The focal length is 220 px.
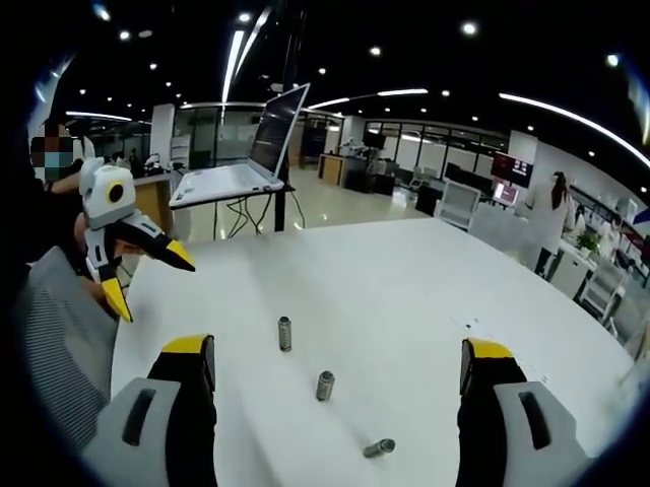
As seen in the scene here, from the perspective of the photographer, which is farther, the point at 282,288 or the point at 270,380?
the point at 282,288

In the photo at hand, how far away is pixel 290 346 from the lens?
0.860 feet

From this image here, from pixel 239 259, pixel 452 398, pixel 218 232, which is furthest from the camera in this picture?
pixel 218 232

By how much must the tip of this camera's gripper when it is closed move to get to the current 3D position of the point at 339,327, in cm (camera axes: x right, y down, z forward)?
(0.4, 6.0, 18.8)

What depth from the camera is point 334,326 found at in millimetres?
315

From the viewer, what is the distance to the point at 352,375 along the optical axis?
0.237 m

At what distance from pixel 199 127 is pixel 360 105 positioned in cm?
453.5

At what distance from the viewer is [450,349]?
0.283 metres

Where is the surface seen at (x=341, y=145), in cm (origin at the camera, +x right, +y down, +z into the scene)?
(19.5, -271.5, 525.9)

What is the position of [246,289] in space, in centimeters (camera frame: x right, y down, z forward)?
(-15.7, 7.5, 35.7)

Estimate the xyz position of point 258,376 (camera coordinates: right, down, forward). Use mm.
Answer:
(-92, 157, 215)

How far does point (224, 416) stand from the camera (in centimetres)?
15.5

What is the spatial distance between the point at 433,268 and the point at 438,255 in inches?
4.13

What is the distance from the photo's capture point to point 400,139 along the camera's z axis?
536.3cm

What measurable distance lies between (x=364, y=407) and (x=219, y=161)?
615.0cm

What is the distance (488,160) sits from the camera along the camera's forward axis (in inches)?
163.67

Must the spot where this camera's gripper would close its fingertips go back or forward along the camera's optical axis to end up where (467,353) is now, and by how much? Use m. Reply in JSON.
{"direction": "back", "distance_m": 0.042}

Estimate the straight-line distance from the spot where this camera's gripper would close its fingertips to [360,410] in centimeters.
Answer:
14.4

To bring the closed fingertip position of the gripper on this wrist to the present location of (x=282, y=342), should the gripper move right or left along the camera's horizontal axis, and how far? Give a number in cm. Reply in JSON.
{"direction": "left", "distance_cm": 7.1}

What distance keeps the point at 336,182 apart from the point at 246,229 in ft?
10.233

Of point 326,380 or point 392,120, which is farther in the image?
point 392,120

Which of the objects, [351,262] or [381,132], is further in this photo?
[381,132]

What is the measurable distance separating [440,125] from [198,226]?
587.9 centimetres

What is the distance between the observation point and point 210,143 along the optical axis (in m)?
4.586

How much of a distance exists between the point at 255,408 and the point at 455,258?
649 mm

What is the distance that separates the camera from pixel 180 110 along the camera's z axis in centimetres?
376.6

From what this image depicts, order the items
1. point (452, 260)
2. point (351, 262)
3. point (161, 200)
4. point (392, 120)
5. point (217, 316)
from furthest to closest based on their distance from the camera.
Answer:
1. point (392, 120)
2. point (161, 200)
3. point (452, 260)
4. point (351, 262)
5. point (217, 316)
